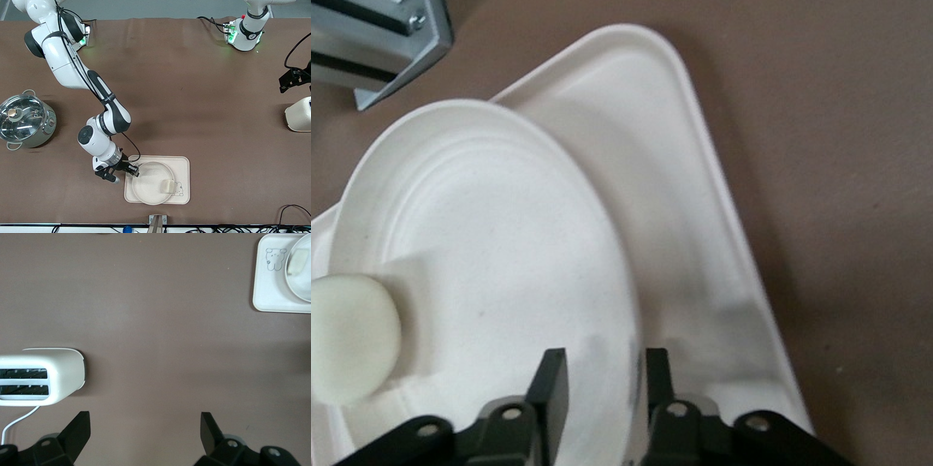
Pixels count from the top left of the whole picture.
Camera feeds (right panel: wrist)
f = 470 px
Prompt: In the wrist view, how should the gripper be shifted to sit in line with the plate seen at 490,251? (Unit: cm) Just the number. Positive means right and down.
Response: (-5.8, -3.1)

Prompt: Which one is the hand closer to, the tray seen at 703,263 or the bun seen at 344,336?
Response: tray

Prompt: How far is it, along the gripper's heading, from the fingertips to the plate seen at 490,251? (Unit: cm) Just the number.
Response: 6.1

